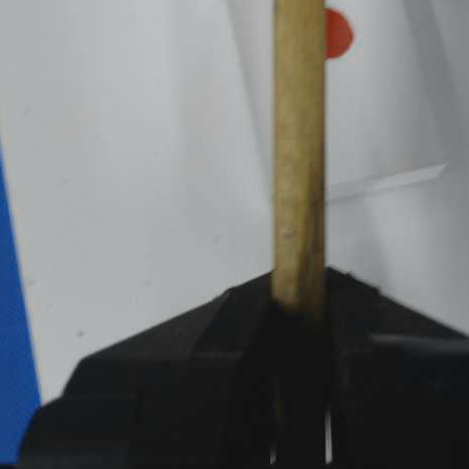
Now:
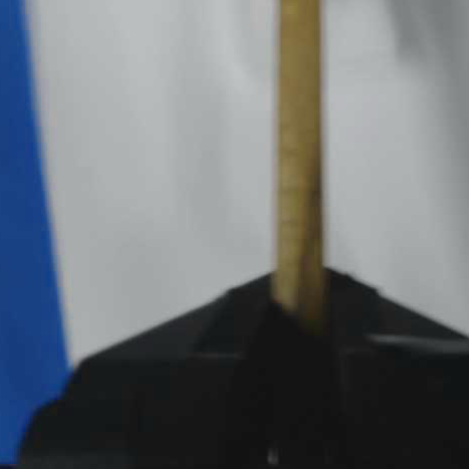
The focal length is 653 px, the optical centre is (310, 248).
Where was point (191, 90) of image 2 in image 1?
[193, 197]
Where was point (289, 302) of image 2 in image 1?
moved
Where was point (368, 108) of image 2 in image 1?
[401, 221]
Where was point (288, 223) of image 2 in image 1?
moved
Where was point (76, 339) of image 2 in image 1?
out of view
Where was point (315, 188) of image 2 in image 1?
moved
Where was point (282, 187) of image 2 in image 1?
moved
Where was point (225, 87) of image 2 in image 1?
[233, 193]
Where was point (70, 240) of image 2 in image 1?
[58, 384]
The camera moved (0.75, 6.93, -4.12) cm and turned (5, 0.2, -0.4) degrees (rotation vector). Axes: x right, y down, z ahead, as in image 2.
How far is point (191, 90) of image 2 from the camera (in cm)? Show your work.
Match in image 1: (193, 197)
Lens distortion: small
With the camera's turn undone = (193, 197) rotated by (-5, -0.2, 0.4) degrees = (191, 253)
Disparity in y = 253 - 90 = 163 px
Pixels from centre = 253 - 248 = 5 px
Depth = (focal length * move down - pixels from centre * move ahead) / disparity = (653 * 6.93 - 5 * (-4.12)) / 163 = (4525.29 - (-20.6)) / 163 = 4545.89 / 163 = 27.9 cm
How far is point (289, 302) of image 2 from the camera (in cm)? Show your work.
Match in image 1: it moved, so can't triangulate
Depth by eye: about 12.8 cm
